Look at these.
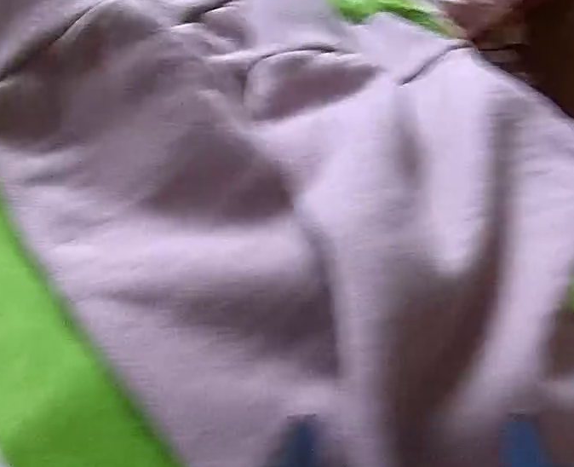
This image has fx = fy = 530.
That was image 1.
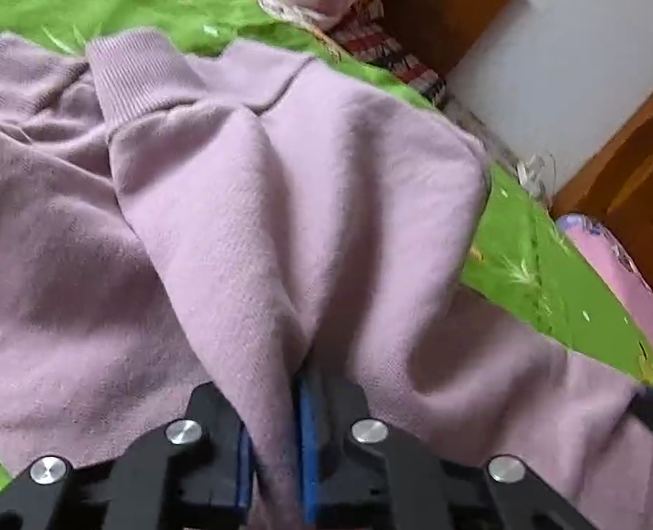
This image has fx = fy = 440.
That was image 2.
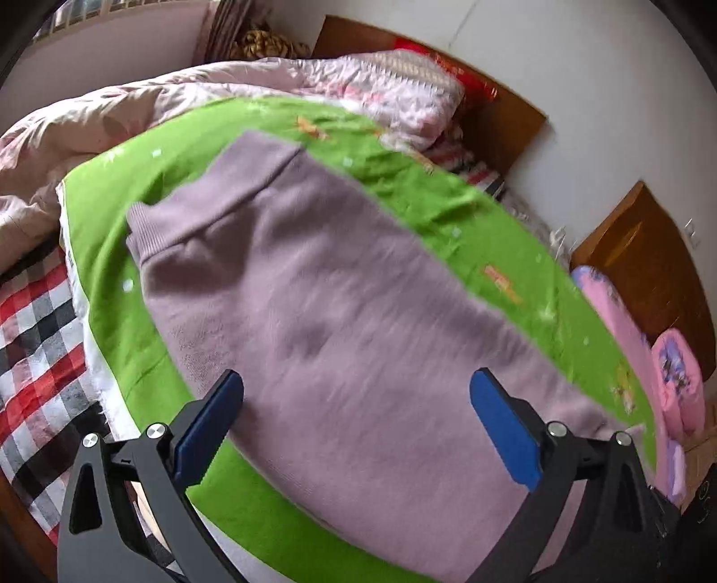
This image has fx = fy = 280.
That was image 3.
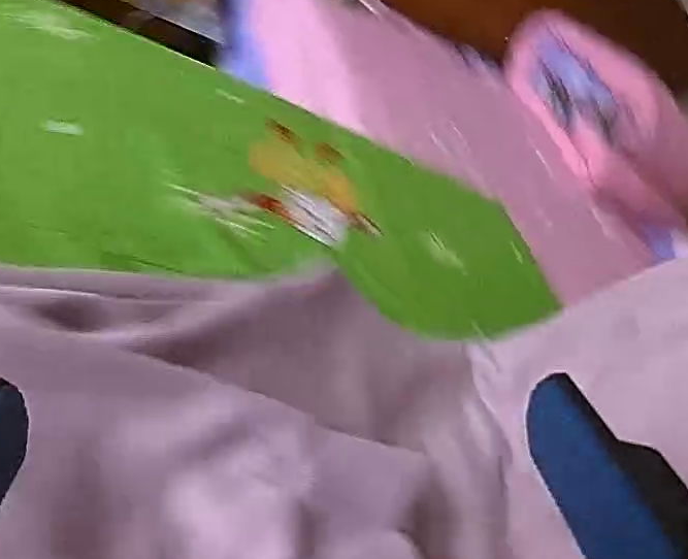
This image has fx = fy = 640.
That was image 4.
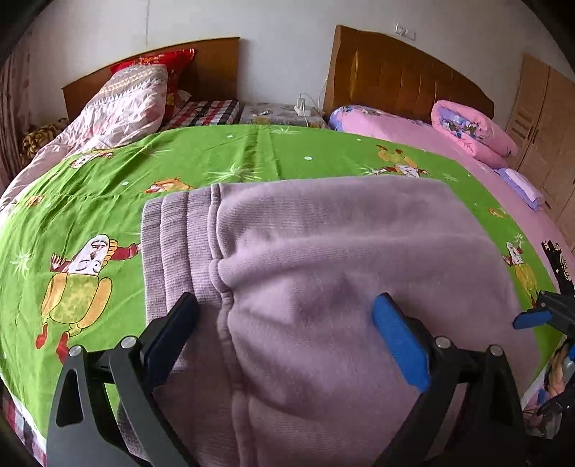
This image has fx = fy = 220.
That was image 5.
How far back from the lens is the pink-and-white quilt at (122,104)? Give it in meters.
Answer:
0.784
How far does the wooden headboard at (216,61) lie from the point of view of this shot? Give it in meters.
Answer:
1.129
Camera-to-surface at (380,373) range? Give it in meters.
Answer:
0.083
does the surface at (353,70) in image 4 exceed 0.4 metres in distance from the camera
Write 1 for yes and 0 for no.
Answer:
1
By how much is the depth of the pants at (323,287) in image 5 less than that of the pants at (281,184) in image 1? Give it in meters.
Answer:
0.049
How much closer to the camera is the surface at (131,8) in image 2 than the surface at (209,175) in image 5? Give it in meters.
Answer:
0.048
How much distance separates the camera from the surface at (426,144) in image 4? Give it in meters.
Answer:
1.033
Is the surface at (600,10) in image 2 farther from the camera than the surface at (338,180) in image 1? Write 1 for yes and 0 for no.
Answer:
1
